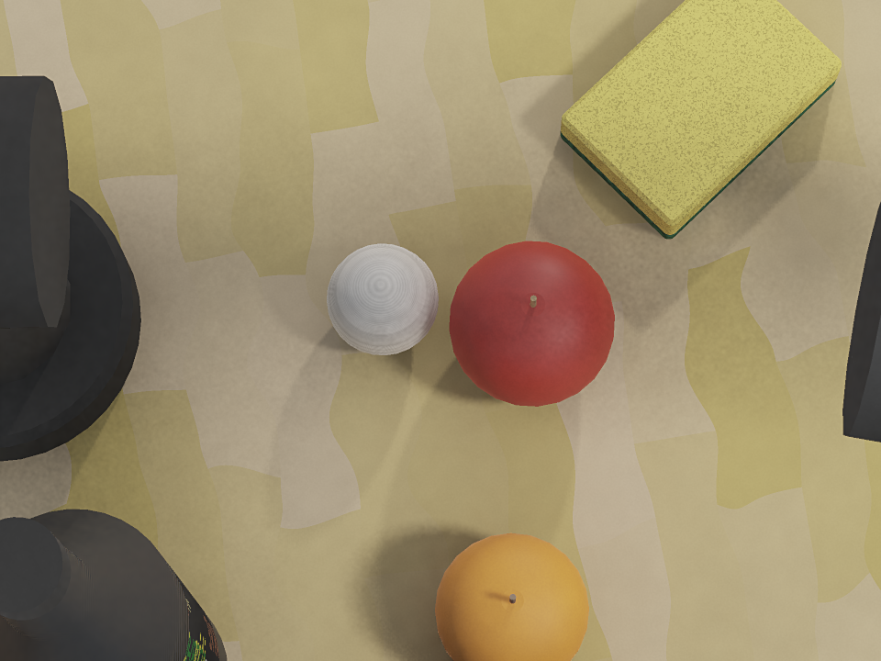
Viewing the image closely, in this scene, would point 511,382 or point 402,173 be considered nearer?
point 511,382

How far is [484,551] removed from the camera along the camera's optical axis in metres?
1.07

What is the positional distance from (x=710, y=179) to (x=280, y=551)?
0.24 metres

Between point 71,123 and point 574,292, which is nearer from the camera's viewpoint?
point 574,292

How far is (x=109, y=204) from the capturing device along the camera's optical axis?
1.16 metres

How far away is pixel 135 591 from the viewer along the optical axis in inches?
35.69

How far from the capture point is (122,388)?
3.748ft

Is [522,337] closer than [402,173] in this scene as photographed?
Yes

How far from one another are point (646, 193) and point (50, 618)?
38.9 centimetres

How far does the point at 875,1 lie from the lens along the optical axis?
3.869 ft

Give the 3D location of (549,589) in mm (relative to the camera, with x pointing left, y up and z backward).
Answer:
(-44, -104, -1062)

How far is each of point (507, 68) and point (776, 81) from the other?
120mm

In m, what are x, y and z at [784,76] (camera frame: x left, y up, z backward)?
(-0.149, 0.110, -1.146)

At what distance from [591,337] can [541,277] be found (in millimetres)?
32

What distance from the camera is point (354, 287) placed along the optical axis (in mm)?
1105

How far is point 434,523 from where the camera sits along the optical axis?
1126mm

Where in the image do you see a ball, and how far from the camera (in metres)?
(382, 299), 1.101 metres

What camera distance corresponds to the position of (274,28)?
3.875 feet
